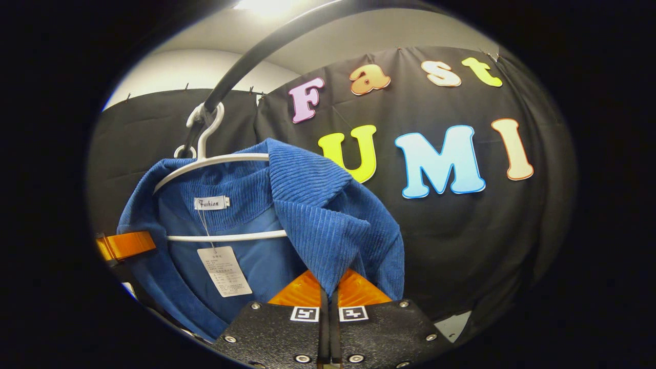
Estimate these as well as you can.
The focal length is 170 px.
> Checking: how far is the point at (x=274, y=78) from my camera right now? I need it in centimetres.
192.7 centimetres
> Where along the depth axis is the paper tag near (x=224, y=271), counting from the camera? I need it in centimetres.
14.8 centimetres
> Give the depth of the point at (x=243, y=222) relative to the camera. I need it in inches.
6.1 inches
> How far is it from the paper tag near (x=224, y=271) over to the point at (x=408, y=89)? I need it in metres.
0.908 metres
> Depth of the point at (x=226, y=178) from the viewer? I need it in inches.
6.1 inches
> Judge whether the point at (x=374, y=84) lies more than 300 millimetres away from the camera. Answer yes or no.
yes
